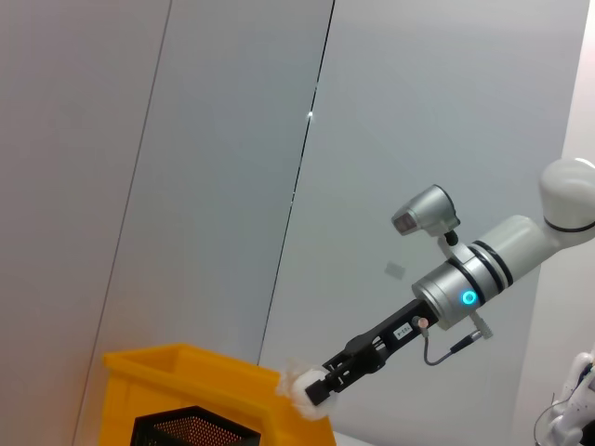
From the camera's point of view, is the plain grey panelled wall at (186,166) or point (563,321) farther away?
The more distant is point (563,321).
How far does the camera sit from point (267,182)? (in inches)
34.7 in, roughly.
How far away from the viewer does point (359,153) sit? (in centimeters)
Looks like 94.0 cm.
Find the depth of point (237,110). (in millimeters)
Somewhere near 766 mm.
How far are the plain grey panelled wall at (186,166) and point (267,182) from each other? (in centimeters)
About 21.6 cm, straight-line.
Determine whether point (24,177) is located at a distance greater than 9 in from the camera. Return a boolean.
True
